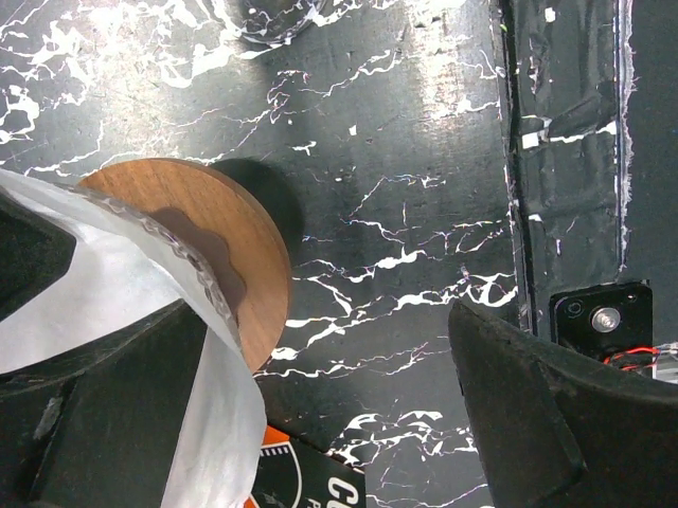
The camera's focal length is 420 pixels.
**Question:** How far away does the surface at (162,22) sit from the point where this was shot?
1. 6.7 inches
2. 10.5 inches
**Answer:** 2.

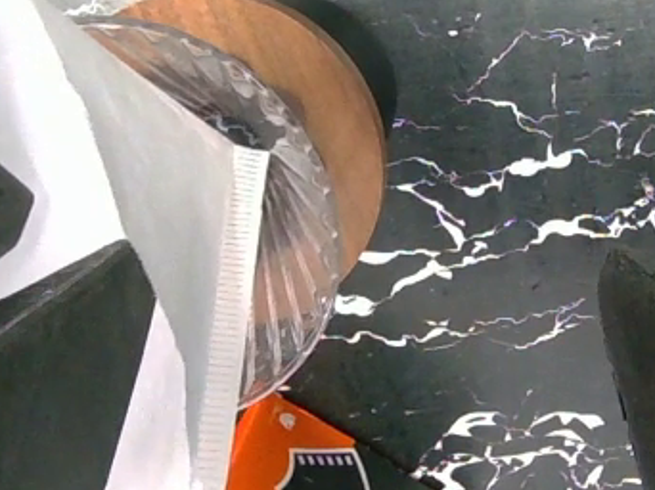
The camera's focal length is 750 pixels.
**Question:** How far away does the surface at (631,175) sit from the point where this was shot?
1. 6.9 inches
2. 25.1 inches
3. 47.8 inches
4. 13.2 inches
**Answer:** 4.

